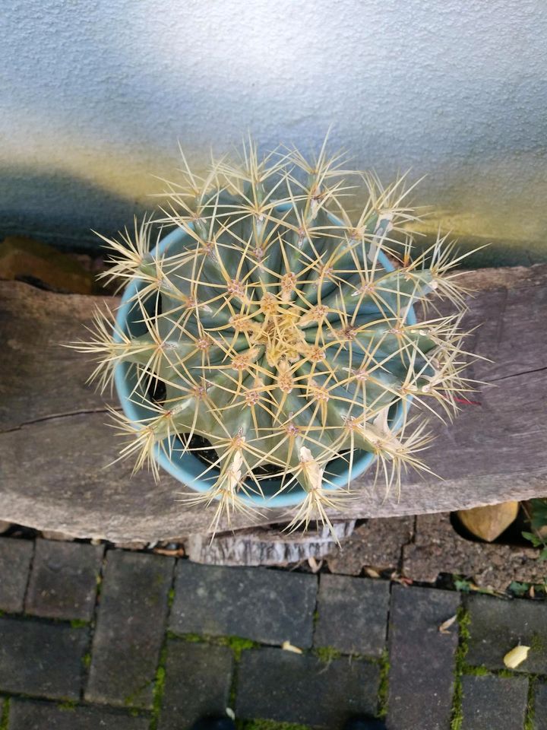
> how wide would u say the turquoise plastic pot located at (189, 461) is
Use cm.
28.1 cm
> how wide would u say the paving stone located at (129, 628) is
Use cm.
8.2 cm
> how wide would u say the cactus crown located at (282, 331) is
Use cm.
30.9 cm
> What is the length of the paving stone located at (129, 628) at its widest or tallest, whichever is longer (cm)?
18.8 cm
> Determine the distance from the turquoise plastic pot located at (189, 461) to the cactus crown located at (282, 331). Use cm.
19.5 cm
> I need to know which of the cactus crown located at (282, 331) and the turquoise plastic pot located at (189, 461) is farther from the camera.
The turquoise plastic pot
